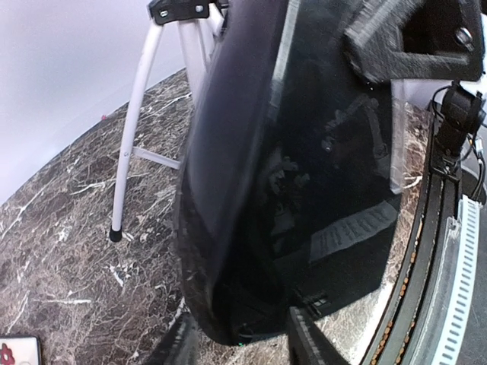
### If the photo were rotated a quarter turn counterclockwise, would the black joint at (164, 11) end up nearer the top or bottom?
Bottom.

### Does the stand leg at (154, 33) lie within pixel columns width / 2 to width?
No.

